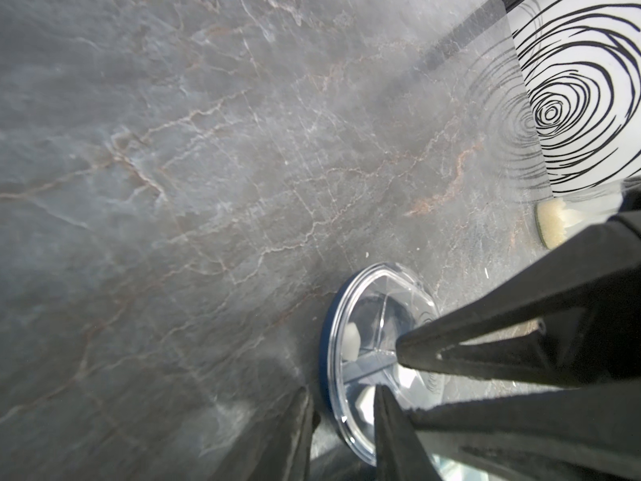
1. What distance separates the round box located at (369, 328) from the camera (meters)? A rough figure will do.
I'd say 0.12 m.
2. Give me the range from the camera to pixel (598, 77). (Unit: meters) A rough figure will do.
Estimated at 0.41 m.
3. How much distance separates the camera from pixel (207, 388) (meters)? A rough figure will do.
Looks like 0.09 m.
4. Depth reading at pixel (442, 169) (meters)? A rough figure will do.
It's roughly 0.20 m from the lens.
5. How far is pixel (216, 122) from me, looking through this camera (meters)? A rough figure will do.
Roughly 0.10 m.
6. What is the direct line distance between pixel (249, 385) and the round box located at (369, 328) (meters)? A rough figure will do.
Around 0.05 m.
7. Q: distance between pixel (207, 388) and pixel (216, 122) (meters)? A rough figure will do.
My estimate is 0.09 m.
